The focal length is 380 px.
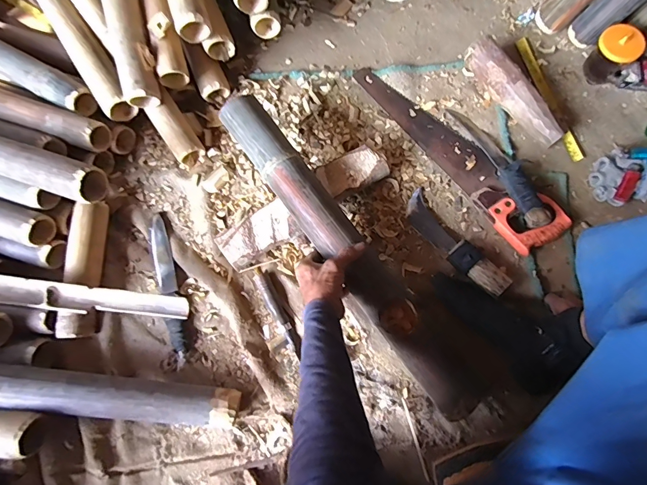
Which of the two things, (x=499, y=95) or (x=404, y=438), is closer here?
(x=404, y=438)

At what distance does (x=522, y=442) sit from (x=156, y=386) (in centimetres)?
52.1

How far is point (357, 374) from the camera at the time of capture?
63.2 centimetres

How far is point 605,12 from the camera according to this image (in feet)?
2.202

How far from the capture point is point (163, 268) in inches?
27.89

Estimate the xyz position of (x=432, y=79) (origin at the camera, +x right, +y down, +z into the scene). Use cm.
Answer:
(22.9, -33.8, 76.5)

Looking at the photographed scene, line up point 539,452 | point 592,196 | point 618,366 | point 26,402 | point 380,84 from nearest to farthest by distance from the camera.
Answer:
point 618,366 < point 539,452 < point 26,402 < point 592,196 < point 380,84

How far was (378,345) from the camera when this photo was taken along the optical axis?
642 millimetres

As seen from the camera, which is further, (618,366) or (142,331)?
(142,331)

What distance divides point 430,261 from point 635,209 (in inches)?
15.42

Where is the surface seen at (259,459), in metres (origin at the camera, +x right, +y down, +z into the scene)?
(-0.098, 0.344, 0.612)

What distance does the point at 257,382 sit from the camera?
64.6 centimetres

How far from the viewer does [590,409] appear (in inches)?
12.54

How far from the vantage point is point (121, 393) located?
1.946 ft

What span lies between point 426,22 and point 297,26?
0.281 metres

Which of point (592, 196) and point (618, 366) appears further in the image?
point (592, 196)

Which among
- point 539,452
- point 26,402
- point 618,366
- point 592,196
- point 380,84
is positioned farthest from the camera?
point 380,84

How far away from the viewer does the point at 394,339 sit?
1.905ft

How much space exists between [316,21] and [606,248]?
73.5cm

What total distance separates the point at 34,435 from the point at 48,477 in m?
0.066

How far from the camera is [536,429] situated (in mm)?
362

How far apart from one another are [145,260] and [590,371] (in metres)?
0.692

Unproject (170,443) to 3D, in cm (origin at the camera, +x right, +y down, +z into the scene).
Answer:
(-24.1, 32.1, 63.4)
